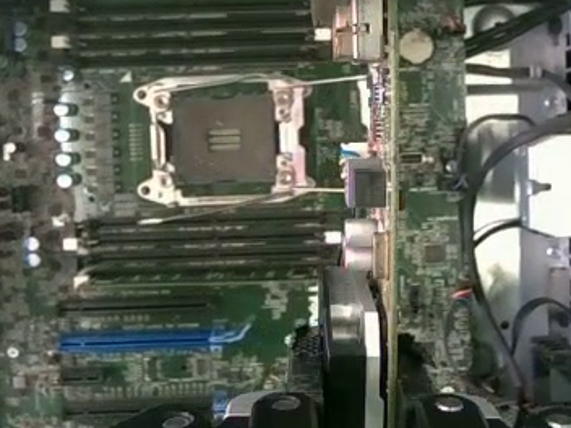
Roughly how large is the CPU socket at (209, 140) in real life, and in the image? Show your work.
Actual span ≈ 8.6 cm
Opposite edges: (151, 142), (298, 138)
Span in pixels = √((298 − 151)² + (142 − 138)²) = 147 px
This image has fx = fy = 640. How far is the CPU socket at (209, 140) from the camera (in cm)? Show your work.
Distance = focal length × actual span / span in pixels = 640 × 8.6 / 147 = 37.4 cm
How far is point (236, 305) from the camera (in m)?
0.38
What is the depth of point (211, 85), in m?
0.37
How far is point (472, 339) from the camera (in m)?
0.39
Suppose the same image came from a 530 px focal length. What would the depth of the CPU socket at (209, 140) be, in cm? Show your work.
Distance = focal length × actual span / span in pixels = 530 × 8.6 / 147 = 31.0 cm
